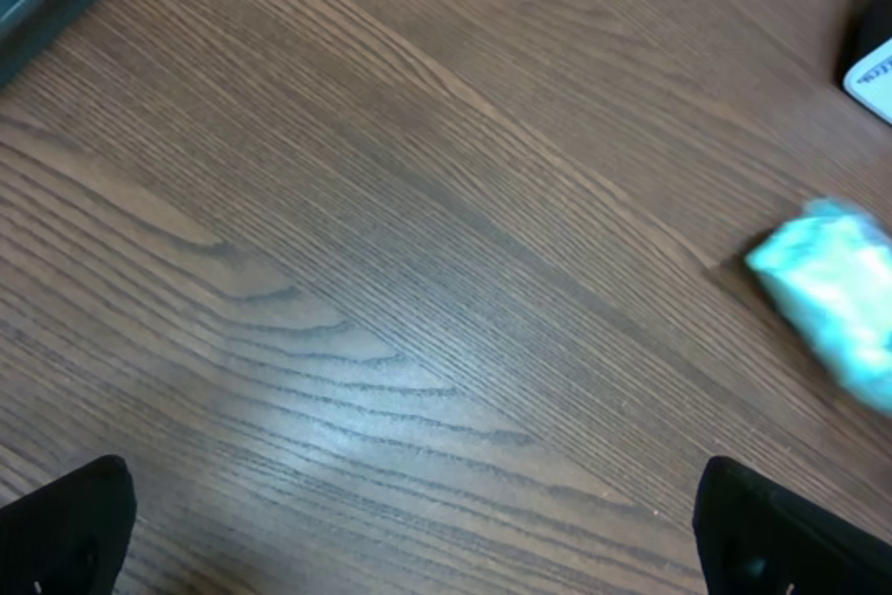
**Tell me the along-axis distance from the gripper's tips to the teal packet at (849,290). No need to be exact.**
0.22 m

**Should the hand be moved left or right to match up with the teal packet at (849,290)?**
right

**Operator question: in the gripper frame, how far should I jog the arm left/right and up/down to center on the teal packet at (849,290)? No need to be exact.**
0.26 m to the right / 0.06 m down

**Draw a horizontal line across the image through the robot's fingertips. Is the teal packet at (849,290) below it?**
no

